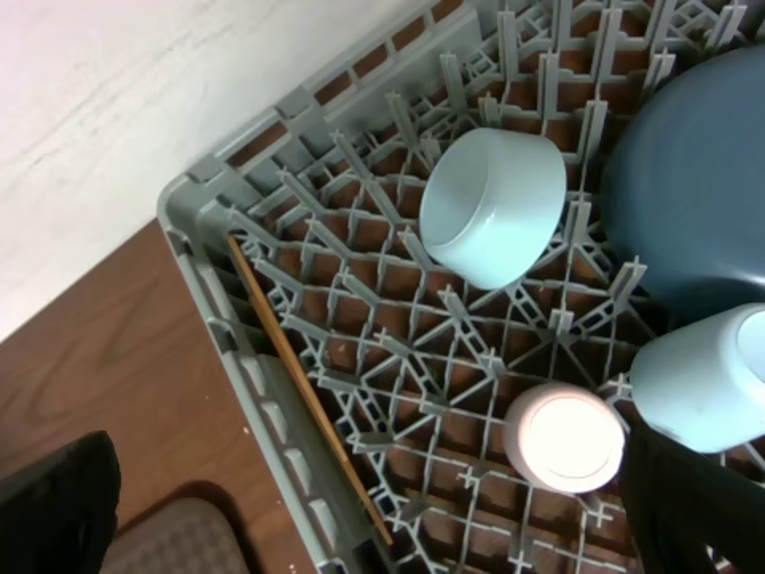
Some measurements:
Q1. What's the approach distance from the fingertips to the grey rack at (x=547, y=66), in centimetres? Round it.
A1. Around 34 centimetres forward.

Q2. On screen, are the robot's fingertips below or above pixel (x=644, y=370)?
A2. In the picture, the robot's fingertips are below pixel (x=644, y=370).

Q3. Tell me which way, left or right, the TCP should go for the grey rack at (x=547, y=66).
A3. Right, that's it.

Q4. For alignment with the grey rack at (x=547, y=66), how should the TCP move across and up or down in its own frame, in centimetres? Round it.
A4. Move the gripper 14 centimetres right and 6 centimetres up.

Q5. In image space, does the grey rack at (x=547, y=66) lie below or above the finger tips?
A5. The grey rack at (x=547, y=66) appears above the finger tips in the image.

